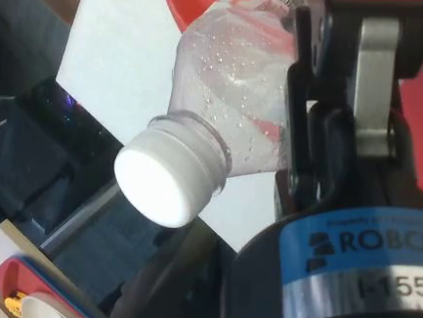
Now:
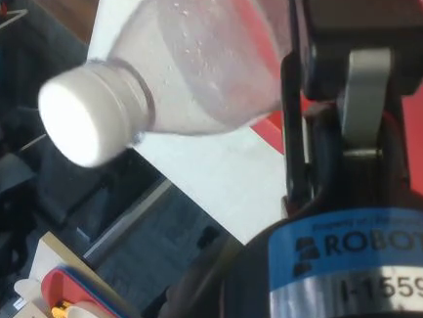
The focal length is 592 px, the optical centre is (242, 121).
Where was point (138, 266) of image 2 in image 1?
[90, 263]
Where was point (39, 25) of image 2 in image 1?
[2, 11]
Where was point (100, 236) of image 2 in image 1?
[55, 229]
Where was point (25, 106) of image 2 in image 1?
out of view
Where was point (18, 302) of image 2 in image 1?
out of view
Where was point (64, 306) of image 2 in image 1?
[18, 297]
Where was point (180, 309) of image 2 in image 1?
[135, 305]
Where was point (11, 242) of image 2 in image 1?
out of view
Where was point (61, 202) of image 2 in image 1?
[17, 191]
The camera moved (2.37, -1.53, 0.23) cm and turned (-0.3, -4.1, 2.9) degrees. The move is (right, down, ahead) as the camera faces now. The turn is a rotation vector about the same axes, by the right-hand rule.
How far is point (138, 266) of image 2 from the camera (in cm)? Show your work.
In image 1: (90, 263)
Lens distortion: small
Without the rotation = (90, 263) rotated by (0.3, 4.1, -2.9) degrees = (142, 264)
Parallax in x = 142 - 138 = 4 px, too small to triangulate
Depth by eye ≈ 299.7 cm
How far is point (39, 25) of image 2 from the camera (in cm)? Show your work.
In image 1: (2, 11)
Lens distortion: small
Without the rotation = (2, 11) rotated by (0.3, 4.1, -2.9) degrees = (45, 22)
Parallax in x = 45 - 39 = 6 px, too small to triangulate
Depth by eye ≈ 213.5 cm
